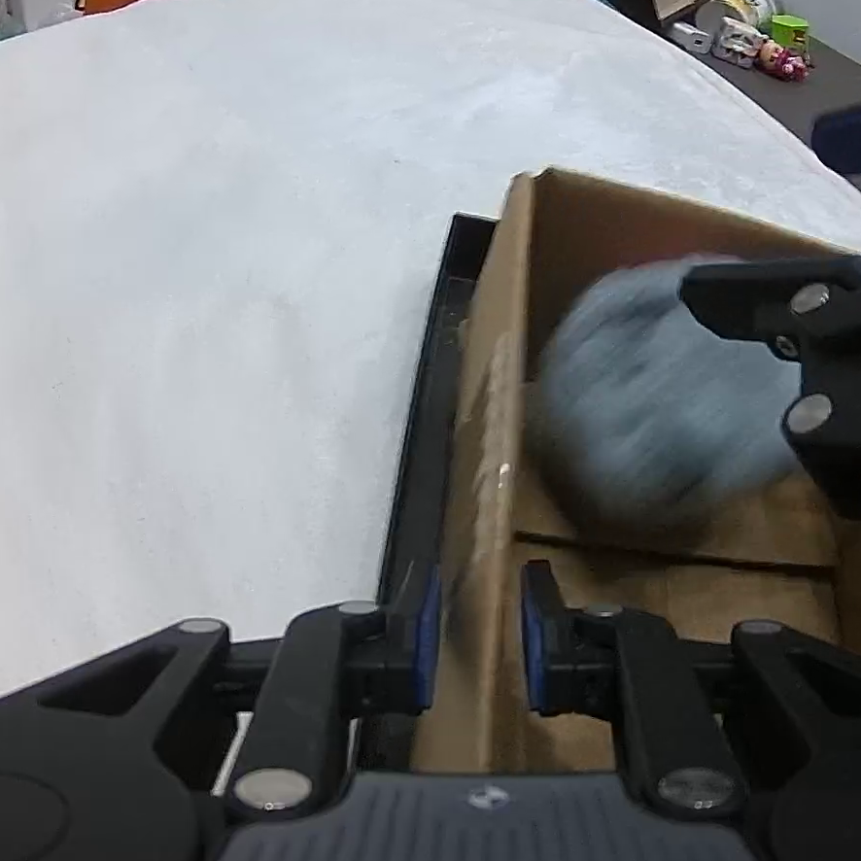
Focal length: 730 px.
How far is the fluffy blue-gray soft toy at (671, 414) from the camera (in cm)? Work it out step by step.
Real size ≈ 8.1 cm
Endpoints: (595, 283), (723, 503)
Size in pixels = √((723 - 595)² + (503 - 283)²) = 255 px
Distance = focal length × real size / size in pixels = 730 × 8.1 / 255 = 23.2 cm
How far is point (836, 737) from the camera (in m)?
0.06
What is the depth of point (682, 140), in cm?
45.5
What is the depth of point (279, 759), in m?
0.06
